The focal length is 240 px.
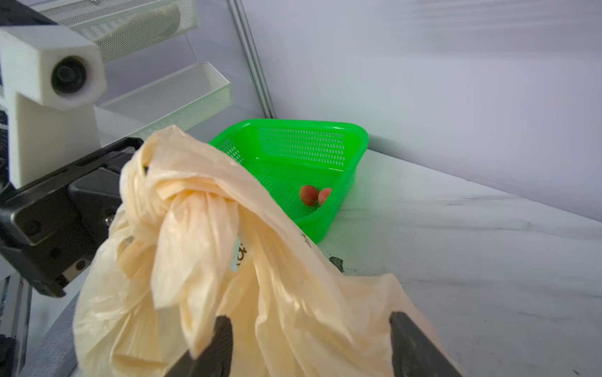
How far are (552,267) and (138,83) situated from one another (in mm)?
834

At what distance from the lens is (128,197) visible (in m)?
0.094

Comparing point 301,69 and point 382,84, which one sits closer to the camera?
point 382,84

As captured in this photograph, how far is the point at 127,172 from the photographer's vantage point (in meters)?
0.095

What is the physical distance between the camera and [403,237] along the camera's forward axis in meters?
0.381

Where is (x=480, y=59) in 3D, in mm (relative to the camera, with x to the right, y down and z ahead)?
(264, -177, 342)

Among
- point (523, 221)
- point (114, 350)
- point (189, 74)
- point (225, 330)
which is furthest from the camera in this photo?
point (189, 74)

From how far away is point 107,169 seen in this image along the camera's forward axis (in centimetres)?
15.8

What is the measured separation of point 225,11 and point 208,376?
2.631ft

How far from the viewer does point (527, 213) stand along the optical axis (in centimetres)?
35.7

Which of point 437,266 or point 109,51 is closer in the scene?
point 437,266

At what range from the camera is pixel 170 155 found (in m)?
0.091

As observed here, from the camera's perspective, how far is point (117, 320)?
0.112 meters

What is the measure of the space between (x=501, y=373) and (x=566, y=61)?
34.7cm

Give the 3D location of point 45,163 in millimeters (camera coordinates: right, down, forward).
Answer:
(-153, -14, 148)

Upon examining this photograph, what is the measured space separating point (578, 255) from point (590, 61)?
0.730ft

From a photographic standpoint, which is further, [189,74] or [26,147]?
[189,74]

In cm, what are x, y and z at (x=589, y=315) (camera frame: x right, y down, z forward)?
(32.0, 13.2, 25.5)

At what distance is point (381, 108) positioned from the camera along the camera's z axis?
0.513 m

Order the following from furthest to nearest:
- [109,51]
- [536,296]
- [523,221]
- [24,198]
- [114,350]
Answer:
[109,51] > [523,221] > [536,296] > [24,198] > [114,350]

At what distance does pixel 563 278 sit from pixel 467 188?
0.558 ft

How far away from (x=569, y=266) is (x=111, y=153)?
19.86 inches

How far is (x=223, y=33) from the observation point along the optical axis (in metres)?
0.680
